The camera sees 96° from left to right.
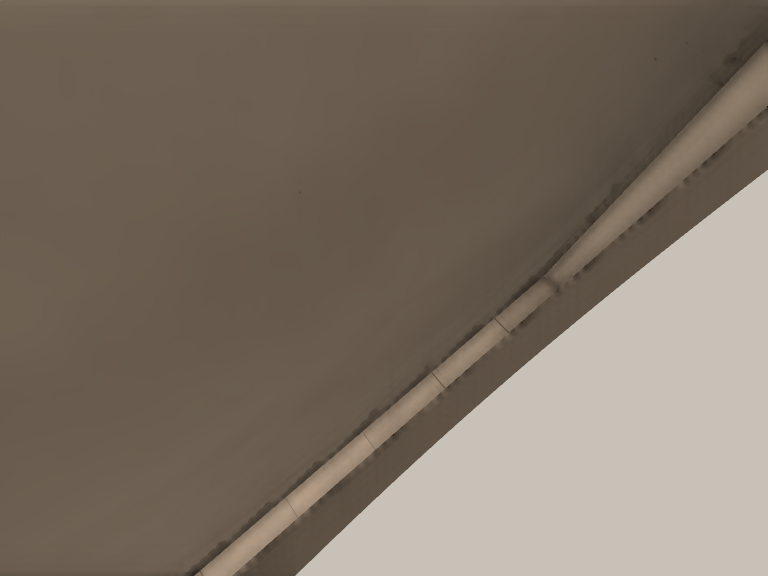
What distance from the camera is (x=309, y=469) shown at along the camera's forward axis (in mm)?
1017

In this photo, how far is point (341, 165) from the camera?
122 millimetres

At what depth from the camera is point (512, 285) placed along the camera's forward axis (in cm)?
88.0

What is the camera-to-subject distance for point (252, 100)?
84 mm

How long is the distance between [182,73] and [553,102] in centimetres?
20.0

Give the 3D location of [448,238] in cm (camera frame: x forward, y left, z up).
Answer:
(26.0, -4.8, 3.7)

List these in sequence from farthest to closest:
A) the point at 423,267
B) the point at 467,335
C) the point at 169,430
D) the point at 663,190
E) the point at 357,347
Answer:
the point at 467,335 → the point at 663,190 → the point at 357,347 → the point at 423,267 → the point at 169,430

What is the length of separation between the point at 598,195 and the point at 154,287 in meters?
0.751

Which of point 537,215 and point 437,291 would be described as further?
point 537,215

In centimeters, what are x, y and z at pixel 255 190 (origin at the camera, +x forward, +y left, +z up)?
(10.5, 3.9, 2.9)

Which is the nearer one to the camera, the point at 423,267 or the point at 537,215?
the point at 423,267

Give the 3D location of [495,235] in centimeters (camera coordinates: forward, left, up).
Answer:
(35.2, -11.3, 5.3)

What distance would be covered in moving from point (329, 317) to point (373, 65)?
0.151 meters

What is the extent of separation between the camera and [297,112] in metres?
0.094

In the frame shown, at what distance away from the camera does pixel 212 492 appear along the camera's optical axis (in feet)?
1.256

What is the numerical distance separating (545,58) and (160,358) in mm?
209

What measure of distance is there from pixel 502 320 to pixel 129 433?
56.14 inches

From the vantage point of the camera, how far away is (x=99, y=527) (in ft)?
0.764

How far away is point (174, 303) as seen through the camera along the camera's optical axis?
11.8 cm

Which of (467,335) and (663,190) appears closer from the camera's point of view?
(663,190)

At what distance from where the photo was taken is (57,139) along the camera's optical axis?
65mm

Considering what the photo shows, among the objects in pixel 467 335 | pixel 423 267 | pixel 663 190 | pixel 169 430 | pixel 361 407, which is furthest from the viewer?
pixel 467 335

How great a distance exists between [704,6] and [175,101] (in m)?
0.362
